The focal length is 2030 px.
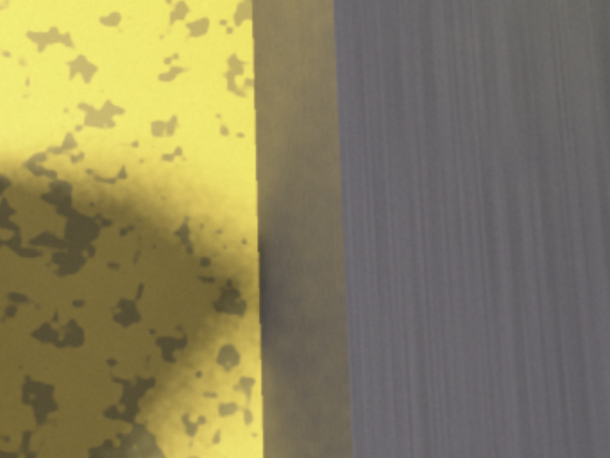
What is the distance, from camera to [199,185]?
64.5cm

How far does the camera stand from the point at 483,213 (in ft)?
1.393

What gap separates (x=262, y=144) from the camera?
2.053ft

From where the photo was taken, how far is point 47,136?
2.120 ft
